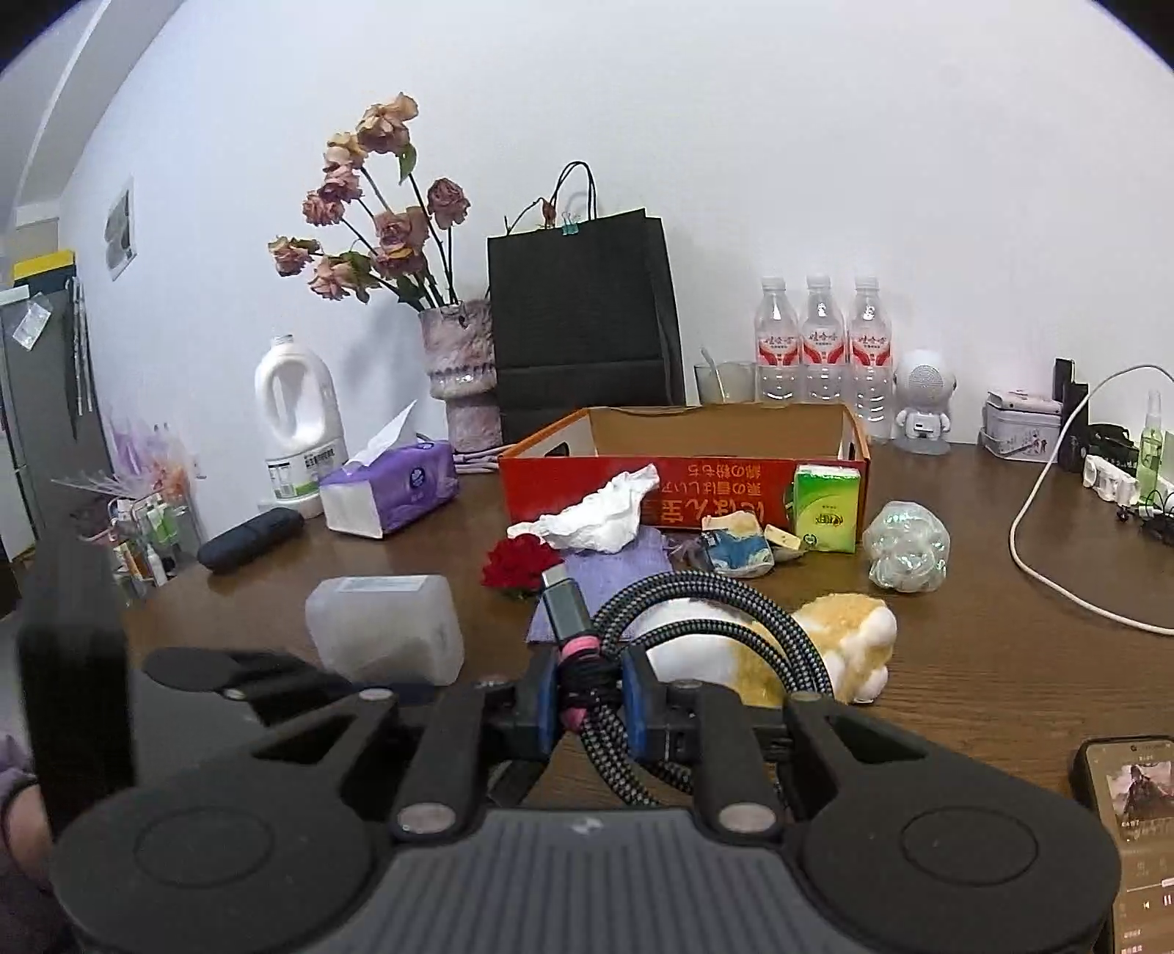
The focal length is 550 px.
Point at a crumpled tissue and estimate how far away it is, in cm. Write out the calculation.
Location: (595, 518)
Edges: (581, 501), (606, 554)
Span in the image = √((606 - 581)² + (554 - 501)²) = 59 px
Actual span ≈ 4.5 cm
Depth = focal length · actual span / span in the image = 550 · 4.5 / 59 = 41.9 cm
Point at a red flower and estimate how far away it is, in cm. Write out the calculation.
Location: (518, 562)
Edges: (499, 589), (540, 538)
Span in the image = √((540 - 499)² + (589 - 538)²) = 65 px
Actual span ≈ 4.7 cm
Depth = focal length · actual span / span in the image = 550 · 4.7 / 65 = 39.8 cm
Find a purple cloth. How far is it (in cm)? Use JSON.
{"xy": [632, 562], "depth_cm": 39.1}
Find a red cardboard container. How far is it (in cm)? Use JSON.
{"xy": [683, 485], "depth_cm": 43.1}
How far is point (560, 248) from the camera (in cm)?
65.7
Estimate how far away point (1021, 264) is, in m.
0.489
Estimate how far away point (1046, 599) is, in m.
0.281
